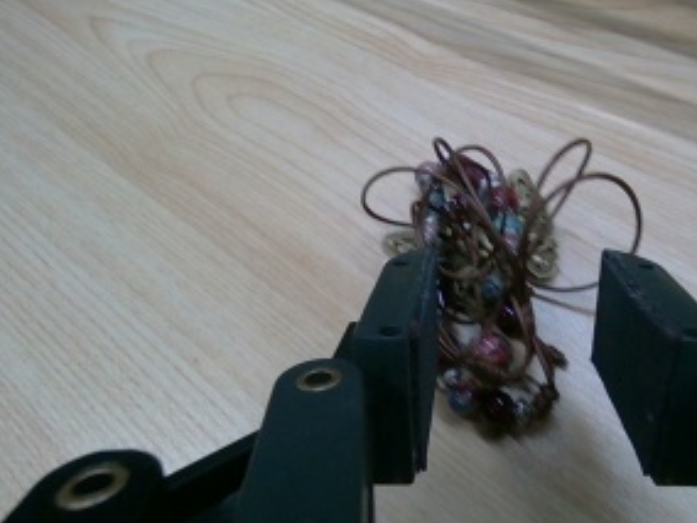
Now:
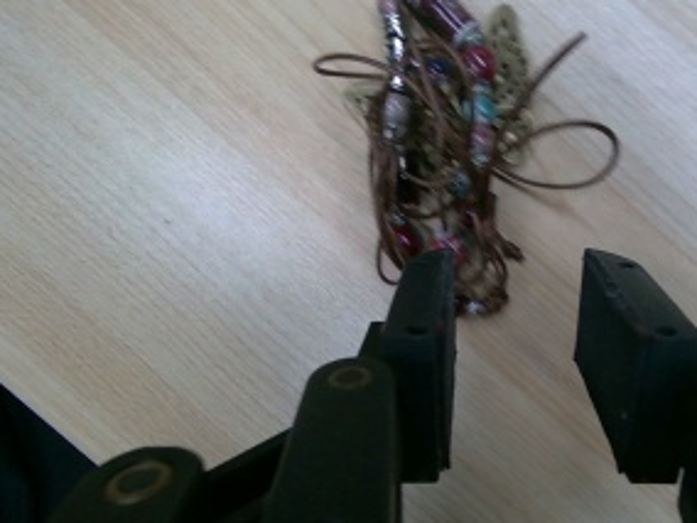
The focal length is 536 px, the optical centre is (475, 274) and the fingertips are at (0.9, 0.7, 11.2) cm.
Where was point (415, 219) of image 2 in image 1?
[454, 324]
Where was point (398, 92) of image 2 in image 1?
[435, 209]
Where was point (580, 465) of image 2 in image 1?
out of view
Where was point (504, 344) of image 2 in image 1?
[561, 461]
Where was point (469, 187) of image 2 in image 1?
[504, 288]
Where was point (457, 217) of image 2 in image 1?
[494, 318]
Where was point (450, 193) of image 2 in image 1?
[485, 292]
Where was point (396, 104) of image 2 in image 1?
[432, 218]
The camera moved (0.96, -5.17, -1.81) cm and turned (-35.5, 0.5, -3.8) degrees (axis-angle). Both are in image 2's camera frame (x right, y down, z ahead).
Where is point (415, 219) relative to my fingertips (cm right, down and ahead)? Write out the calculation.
Match in image 1: (454, 324)
Lens distortion: small
Without the rotation = (454, 324) rotated by (35.5, -0.5, 3.8) degrees = (454, -39)
Disparity in y = -39 − 219 = -258 px
Pixels from centre = -39 − 274 = -313 px
Depth = (focal length × move down − pixels from centre × move ahead) ÷ disparity = (536 × (-5.17) − (-313) × (-1.81)) ÷ (-258) = (-2771.12 − 566.53) ÷ (-258) = -3337.65 ÷ (-258) = 12.9 cm
Right of the camera = (x − centre x) × depth ÷ focal length = (415 − 475) × 12.9 ÷ 536 = -1.4 cm
Down from the camera = (y − centre y) × depth ÷ focal length = (219 − 274) × 12.9 ÷ 536 = -1.3 cm
From the fingertips = (right, down, depth) − fingertips = (-1.4, -1.3, 12.9) − (0.9, 0.7, 11.2) = (-2.3, -2.0, 1.7) cm
Would closing now pinch that exact spot? no
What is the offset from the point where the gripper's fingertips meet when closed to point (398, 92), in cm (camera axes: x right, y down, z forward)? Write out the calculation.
Match in image 1: (435, 209)
Lens distortion: small
Without the rotation = (435, 209) rotated by (35.5, -0.5, 3.8) degrees = (435, -220)
Disparity in y = -220 − 92 = -312 px
Pixels from centre = -220 − 274 = -494 px
Depth = (focal length × move down − pixels from centre × move ahead) ÷ disparity = (536 × (-5.17) − (-494) × (-1.81)) ÷ (-312) = (-2771.12 − 894.14) ÷ (-312) = -3665.26 ÷ (-312) = 11.7 cm
Right of the camera = (x − centre x) × depth ÷ focal length = (398 − 475) × 11.7 ÷ 536 = -1.7 cm
Down from the camera = (y − centre y) × depth ÷ focal length = (92 − 274) × 11.7 ÷ 536 = -4.0 cm
From the fingertips = (right, down, depth) − fingertips = (-1.7, -4.0, 11.7) − (0.9, 0.7, 11.2) = (-2.6, -4.7, 0.5) cm
Would closing now pinch that exact spot? no
